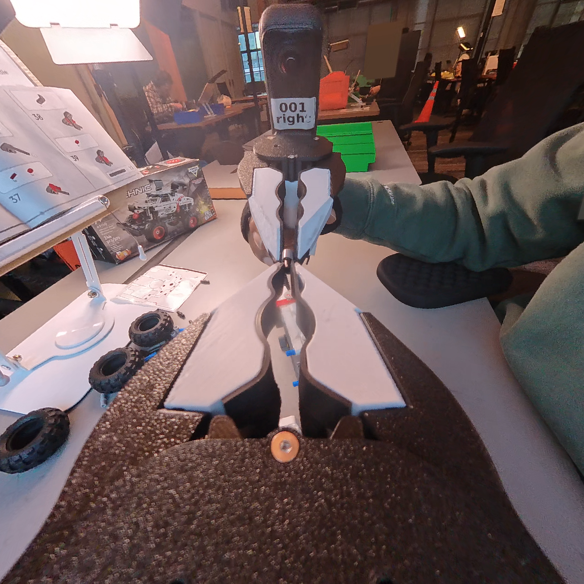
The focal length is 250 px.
Estimate depth: the table at 457,359. In centimetres, please. Answer in JSON. Answer: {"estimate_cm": 28.3}
Point 57,405 nearer to the lens than point 423,576? Answer in JSON. Answer: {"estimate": false}
the depth at point 308,110? In centimetres, please. Answer in JSON. Answer: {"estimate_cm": 21.7}
